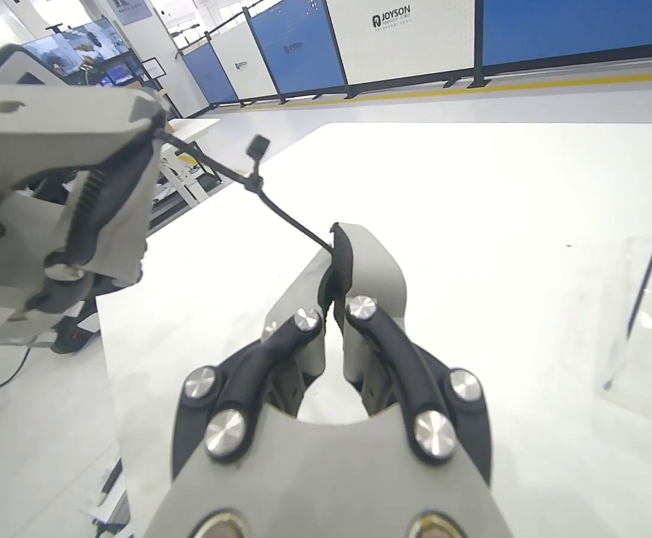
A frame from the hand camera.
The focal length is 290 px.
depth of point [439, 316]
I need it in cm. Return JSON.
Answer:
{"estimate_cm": 21.8}
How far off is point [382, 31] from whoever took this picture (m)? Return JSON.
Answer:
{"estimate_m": 2.130}
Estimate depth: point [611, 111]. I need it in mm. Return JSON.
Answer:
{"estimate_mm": 1226}
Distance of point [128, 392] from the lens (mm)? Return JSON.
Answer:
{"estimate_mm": 279}
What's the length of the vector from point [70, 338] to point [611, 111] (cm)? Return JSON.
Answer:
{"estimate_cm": 307.0}
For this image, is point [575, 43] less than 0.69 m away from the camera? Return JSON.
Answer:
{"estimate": false}
